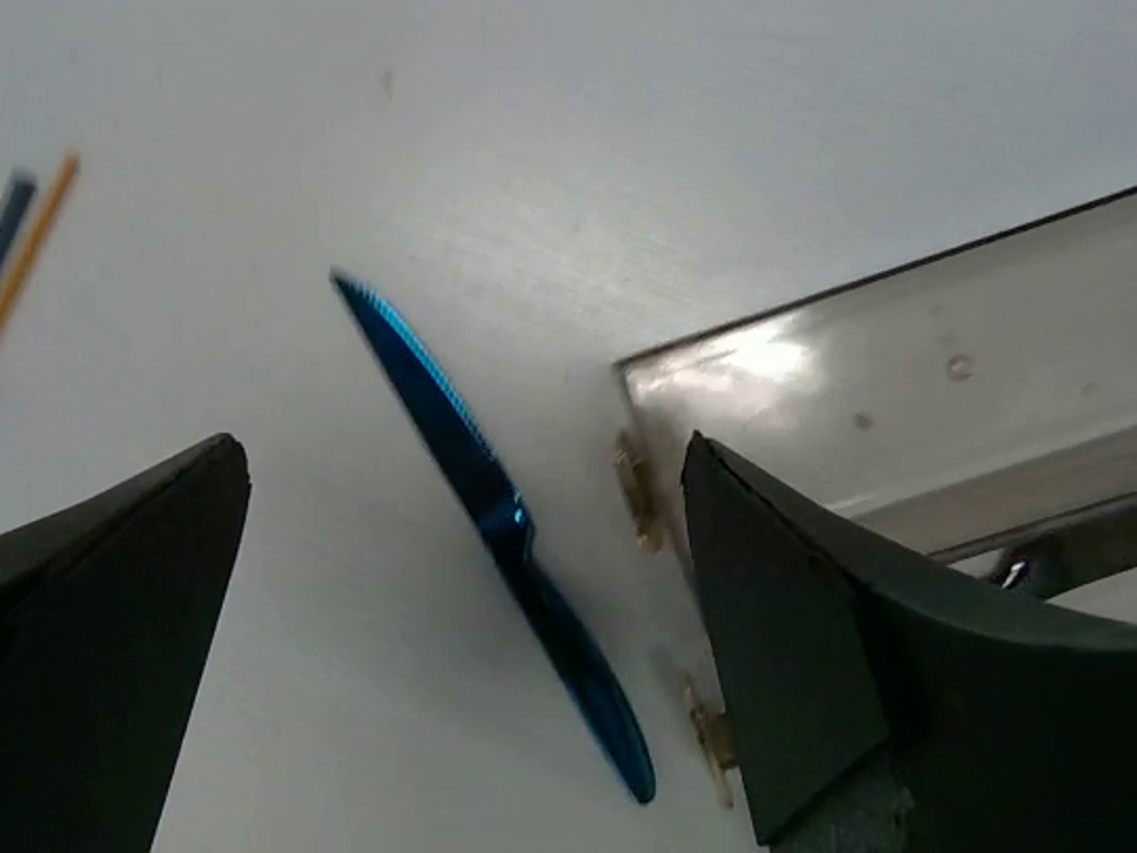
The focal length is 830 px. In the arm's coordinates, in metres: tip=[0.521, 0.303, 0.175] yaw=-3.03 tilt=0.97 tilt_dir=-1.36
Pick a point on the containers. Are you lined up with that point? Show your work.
Containers: at (919, 339)
Where the gripper would land if lowered straight down: (540, 437)
Error right in the image ≈ 0.129 m
Error up in the image ≈ 0.035 m
Image right, in the arm's axes = (cos(yaw), sin(yaw)) = (cos(-3.03), sin(-3.03)) = (-0.994, -0.111)
Image up, in the arm's axes = (-sin(yaw), cos(yaw)) = (0.111, -0.994)
Move = error right * image right + error up * image up = 0.129 * (-0.994, -0.111) + 0.035 * (0.111, -0.994) = (-0.124, -0.049) m
New position = tip + move = (0.521, 0.303) + (-0.124, -0.049) = (0.397, 0.254) m
Length of the move = sqrt((-0.124)^2 + (-0.049)^2) = 0.133 m
Lined up (within 0.02 m)? 0.133 >= 0.02, so no
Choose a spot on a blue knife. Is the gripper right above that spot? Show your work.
Blue knife: at (494, 522)
Where the gripper would land if lowered straight down: (540, 437)
Error right in the image ≈ -0.016 m
Error up in the image ≈ -0.030 m
Image right, in the arm's axes = (cos(yaw), sin(yaw)) = (cos(-3.03), sin(-3.03)) = (-0.994, -0.111)
Image up, in the arm's axes = (-sin(yaw), cos(yaw)) = (0.111, -0.994)
Move = error right * image right + error up * image up = -0.016 * (-0.994, -0.111) + (-0.030) * (0.111, -0.994) = (0.013, 0.032) m
New position = tip + move = (0.521, 0.303) + (0.013, 0.032) = (0.534, 0.335) m
Length of the move = sqrt(0.013^2 + 0.032^2) = 0.035 m
Lined up (within 0.02 m)? 0.035 >= 0.02, so no
